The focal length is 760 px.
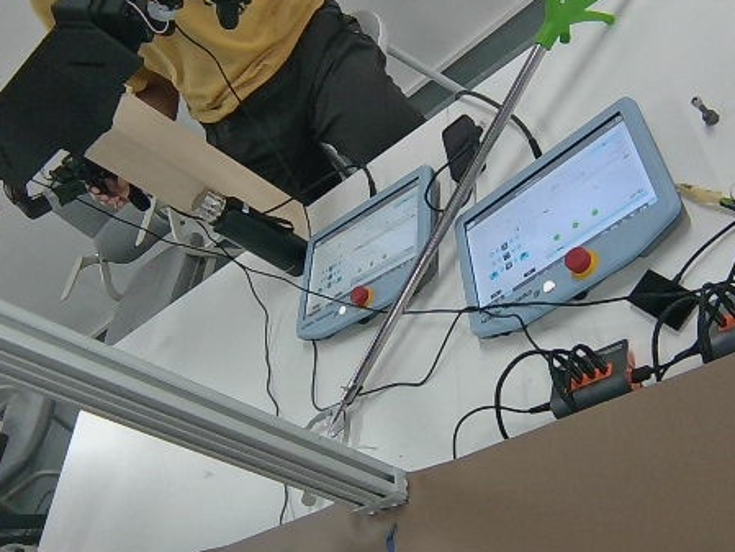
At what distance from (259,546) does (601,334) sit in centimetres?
48.5

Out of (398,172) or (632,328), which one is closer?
(632,328)

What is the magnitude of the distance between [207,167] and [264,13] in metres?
0.395

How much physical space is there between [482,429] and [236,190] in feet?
2.263

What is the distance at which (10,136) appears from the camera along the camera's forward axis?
4.157 ft

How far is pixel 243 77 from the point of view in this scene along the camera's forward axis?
5.130 feet

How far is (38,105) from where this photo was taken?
3.968 ft

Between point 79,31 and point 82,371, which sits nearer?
point 82,371

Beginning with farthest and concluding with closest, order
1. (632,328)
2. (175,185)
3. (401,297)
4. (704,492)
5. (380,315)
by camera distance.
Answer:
(175,185) > (380,315) > (401,297) > (632,328) > (704,492)

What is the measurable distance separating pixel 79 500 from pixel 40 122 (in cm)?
83.5

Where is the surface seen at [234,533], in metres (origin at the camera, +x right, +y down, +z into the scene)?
(-0.201, 0.393, 1.180)

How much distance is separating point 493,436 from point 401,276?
1.028ft

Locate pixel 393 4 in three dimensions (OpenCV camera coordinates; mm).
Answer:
(86, -893, 2478)

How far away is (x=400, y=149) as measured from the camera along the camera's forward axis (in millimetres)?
1315

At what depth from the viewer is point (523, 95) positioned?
44.42 inches

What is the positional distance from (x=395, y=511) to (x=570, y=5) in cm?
68.4

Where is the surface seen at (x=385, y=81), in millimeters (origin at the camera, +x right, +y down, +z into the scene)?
(37, -397, 1541)

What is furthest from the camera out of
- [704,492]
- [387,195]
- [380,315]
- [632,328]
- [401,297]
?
[387,195]

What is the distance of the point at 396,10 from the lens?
2.499 metres

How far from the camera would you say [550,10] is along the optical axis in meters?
0.998

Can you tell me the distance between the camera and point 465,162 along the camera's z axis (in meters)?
1.128

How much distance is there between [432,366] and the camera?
1.011 metres
